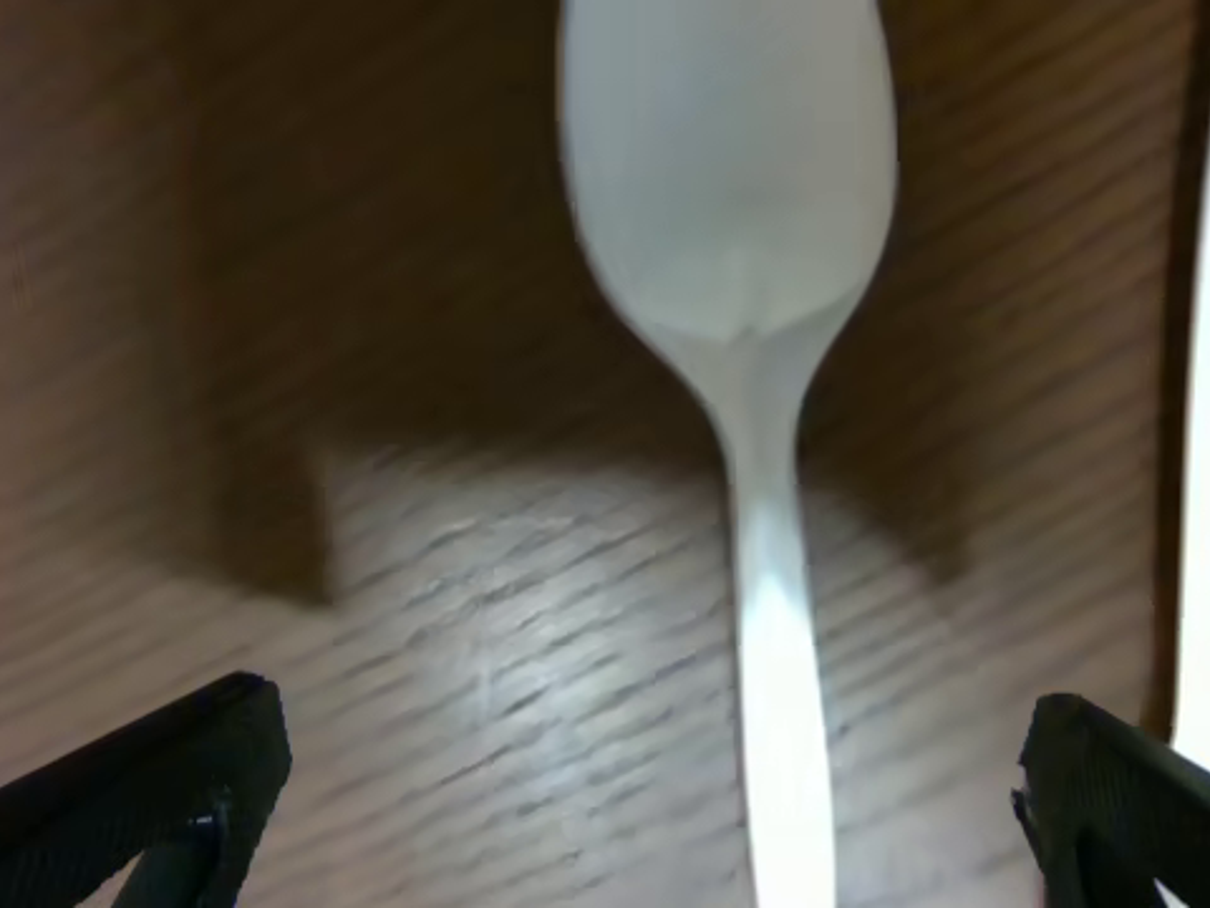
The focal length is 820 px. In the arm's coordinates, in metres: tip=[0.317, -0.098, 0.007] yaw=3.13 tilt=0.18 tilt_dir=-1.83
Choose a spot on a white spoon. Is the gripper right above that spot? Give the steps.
White spoon: pixel (724, 92)
Spot straight below the gripper: (640, 657)
Error right in the picture ≈ 0.009 m
Error up in the picture ≈ 0.073 m
Picture right, in the arm's axes = (cos(yaw), sin(yaw)) = (cos(3.13), sin(3.13)) = (-1.000, 0.012)
Picture up, in the arm's axes = (-sin(yaw), cos(yaw)) = (-0.012, -1.000)
Move = error right × picture right + error up × picture up = 0.009 × (-1.000, 0.012) + 0.073 × (-0.012, -1.000) = (-0.010, -0.073) m
New position = tip + move = (0.317, -0.098) + (-0.010, -0.073) = (0.307, -0.171) m
Distance to move = √((-0.010)² + (-0.073)²) = 0.074 m
Lined up (within 0.02 m)? 0.074 ≥ 0.02, so no
